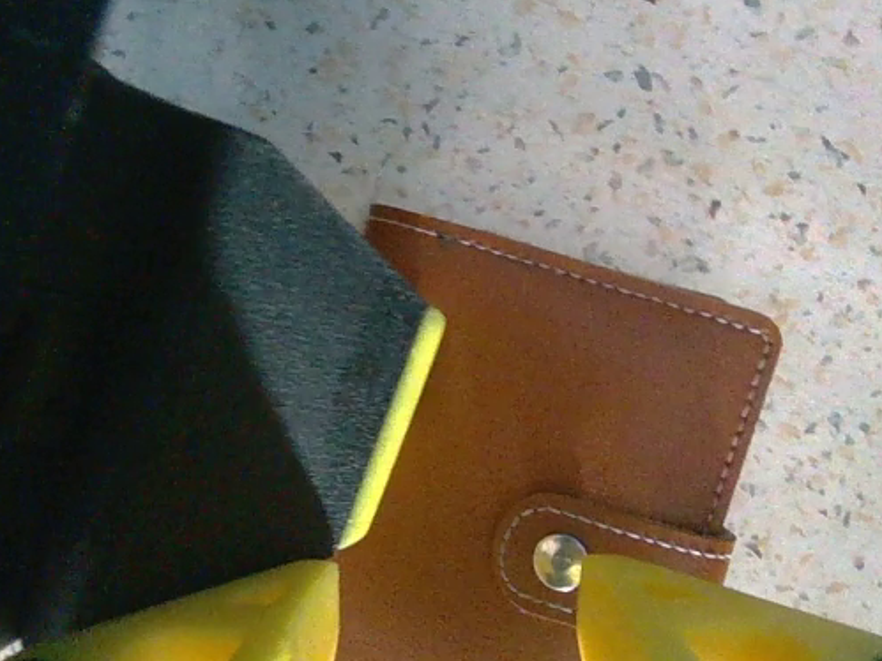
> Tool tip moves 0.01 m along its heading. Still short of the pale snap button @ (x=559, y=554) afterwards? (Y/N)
Y
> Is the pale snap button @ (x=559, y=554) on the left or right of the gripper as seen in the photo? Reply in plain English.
Right.
